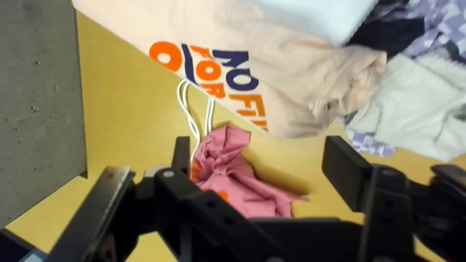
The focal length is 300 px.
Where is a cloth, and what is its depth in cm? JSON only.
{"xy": [221, 175], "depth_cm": 58.0}
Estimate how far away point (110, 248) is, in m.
0.090
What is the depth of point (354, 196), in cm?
13.5
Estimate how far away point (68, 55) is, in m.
0.687
